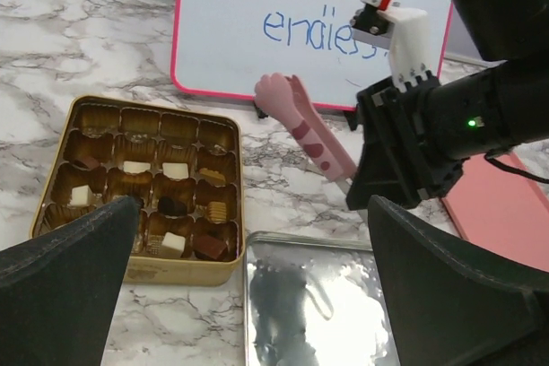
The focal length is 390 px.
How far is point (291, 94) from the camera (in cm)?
38.1
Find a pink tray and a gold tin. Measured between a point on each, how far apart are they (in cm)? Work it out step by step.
Pink tray: pixel (508, 220), depth ≈ 58.8 cm
Gold tin: pixel (117, 132), depth ≈ 39.7 cm
Offset in the image plane ≈ 53.4 cm
Depth offset = 58.8 − 39.7 = 19.1 cm
Straight-line distance = √(offset in the image plane² + depth offset²) = √(53.4² + 19.1²) = 56.7 cm
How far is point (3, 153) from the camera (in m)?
0.402
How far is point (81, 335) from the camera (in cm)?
10.3
